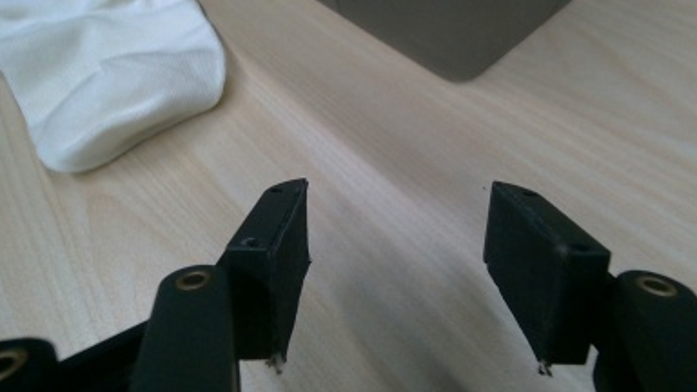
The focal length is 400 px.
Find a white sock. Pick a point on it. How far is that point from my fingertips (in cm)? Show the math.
Where the fingertips would meet: pixel (390, 202), depth: about 11.2 cm
White sock: pixel (98, 40), depth: about 17.5 cm
Ahead = object depth - fingertip depth = 17.5 - 11.2 = 6.3 cm
Right of the fingertips: about -12.5 cm
Down from the fingertips: about -6.8 cm
Total distance = sqrt(ahead^2 + right^2 + down^2) = sqrt(6.3^2 + (-12.5)^2 + (-6.8)^2) = 15.6 cm
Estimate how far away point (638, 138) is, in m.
0.14
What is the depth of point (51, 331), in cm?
12.1
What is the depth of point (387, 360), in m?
0.11
